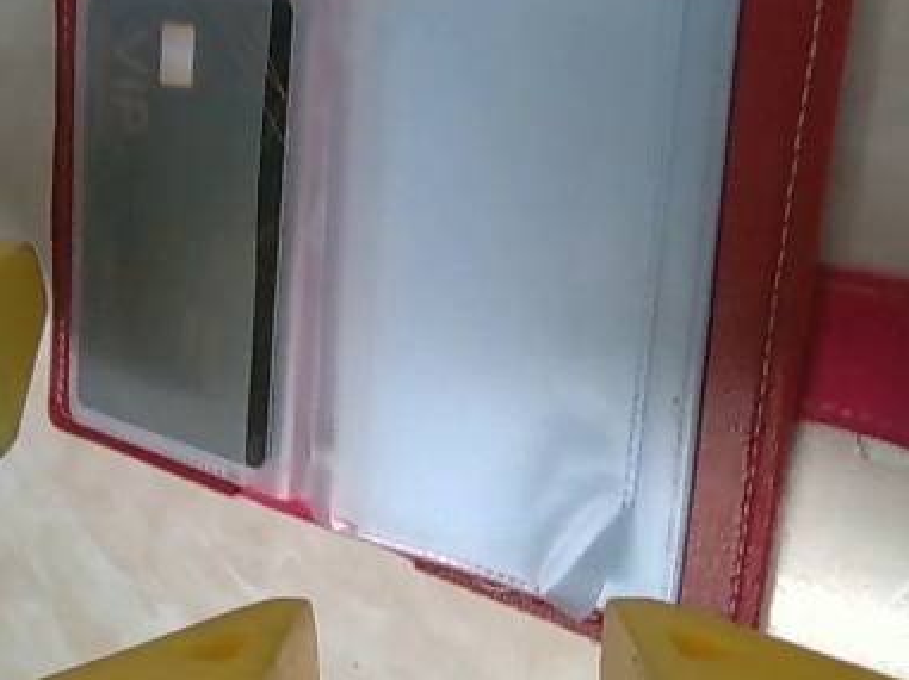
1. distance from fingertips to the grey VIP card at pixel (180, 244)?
0.112 metres.
